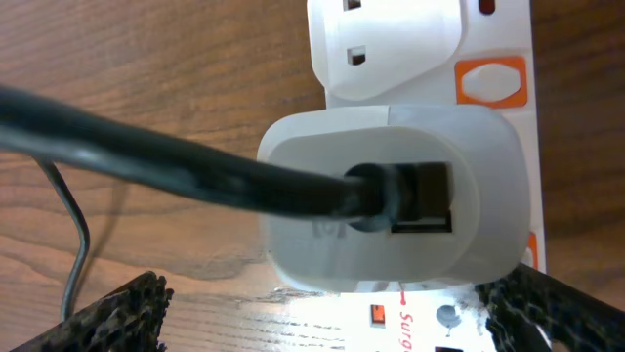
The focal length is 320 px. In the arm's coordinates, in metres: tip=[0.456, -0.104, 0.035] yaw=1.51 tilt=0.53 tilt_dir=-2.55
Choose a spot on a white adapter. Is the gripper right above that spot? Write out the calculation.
White adapter: at (328, 257)
Where the gripper would land: (308, 290)
Gap right in the image ~ 0.010 m
Gap up in the image ~ 0.015 m
Image right, in the arm's axes = (cos(yaw), sin(yaw)) = (cos(1.51), sin(1.51)) = (0.061, 0.998)
Image up, in the arm's axes = (-sin(yaw), cos(yaw)) = (-0.998, 0.061)
Move = gap right * image right + gap up * image up = 0.010 * (0.061, 0.998) + 0.015 * (-0.998, 0.061) = (-0.014, 0.011) m
New position = tip + move = (0.456, -0.104) + (-0.014, 0.011) = (0.442, -0.093) m
Distance to move = sqrt((-0.014)**2 + 0.011**2) = 0.018 m
Lined up (within 0.02 m)? 0.018 < 0.02, so yes
